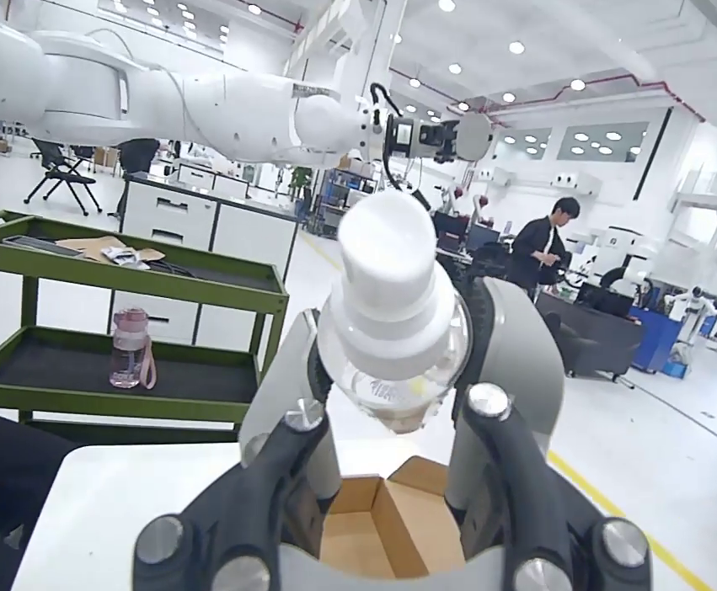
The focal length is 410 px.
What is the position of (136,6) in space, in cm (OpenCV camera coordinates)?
(-339.0, -440.2, 643.9)

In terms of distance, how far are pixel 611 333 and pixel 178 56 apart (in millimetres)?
7244

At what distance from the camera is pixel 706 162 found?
14.954 feet

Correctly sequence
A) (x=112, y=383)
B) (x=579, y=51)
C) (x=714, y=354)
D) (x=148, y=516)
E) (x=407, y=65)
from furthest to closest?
(x=407, y=65), (x=714, y=354), (x=579, y=51), (x=112, y=383), (x=148, y=516)

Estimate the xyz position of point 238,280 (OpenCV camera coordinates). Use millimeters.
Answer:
(-338, -42, 1188)

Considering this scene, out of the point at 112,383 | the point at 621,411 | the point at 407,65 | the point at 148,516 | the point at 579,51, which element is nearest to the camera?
the point at 148,516

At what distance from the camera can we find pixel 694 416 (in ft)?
8.971

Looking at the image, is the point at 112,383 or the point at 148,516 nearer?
the point at 148,516

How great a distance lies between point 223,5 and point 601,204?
6.479 m

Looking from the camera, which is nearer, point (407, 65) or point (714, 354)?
point (714, 354)

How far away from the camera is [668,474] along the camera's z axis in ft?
6.212

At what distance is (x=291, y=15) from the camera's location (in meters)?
6.496

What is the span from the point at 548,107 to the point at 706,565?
637.4 centimetres

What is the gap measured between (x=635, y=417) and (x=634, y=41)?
331.0cm

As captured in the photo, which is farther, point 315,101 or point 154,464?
point 154,464

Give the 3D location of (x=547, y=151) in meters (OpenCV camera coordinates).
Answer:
(2.912, -2.279, 5.986)

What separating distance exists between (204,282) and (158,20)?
752.8cm

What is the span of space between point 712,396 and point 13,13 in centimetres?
1021.4

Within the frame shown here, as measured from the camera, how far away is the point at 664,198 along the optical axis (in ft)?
15.299

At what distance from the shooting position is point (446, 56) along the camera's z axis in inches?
234.24

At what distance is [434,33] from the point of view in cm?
547.1

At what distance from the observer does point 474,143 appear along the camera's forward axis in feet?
1.763

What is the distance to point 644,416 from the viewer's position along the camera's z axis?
2.572 meters
